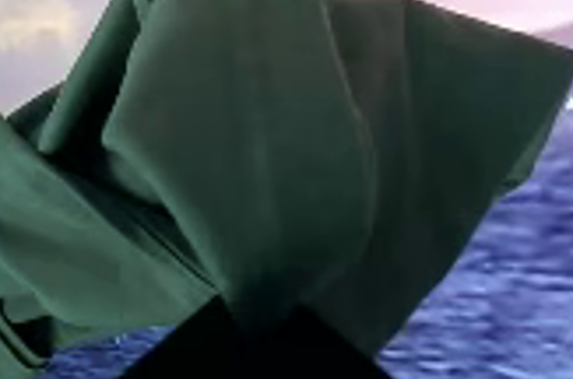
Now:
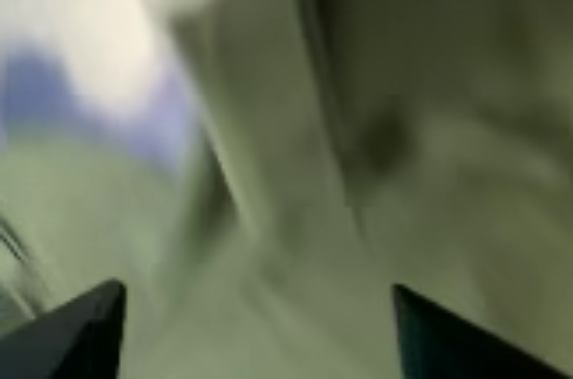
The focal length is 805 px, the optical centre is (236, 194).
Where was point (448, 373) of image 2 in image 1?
on the gripper
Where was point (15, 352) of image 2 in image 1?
on the gripper
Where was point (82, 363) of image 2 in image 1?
on the gripper
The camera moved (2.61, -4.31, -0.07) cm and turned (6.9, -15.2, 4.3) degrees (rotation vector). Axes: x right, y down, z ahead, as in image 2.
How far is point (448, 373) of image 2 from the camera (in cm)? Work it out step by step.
Match in image 1: it moves with the camera, so can't triangulate
Estimated depth: about 12.9 cm
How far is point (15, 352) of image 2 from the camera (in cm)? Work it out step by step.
Match in image 1: it moves with the camera, so can't triangulate
Estimated depth: about 12.8 cm
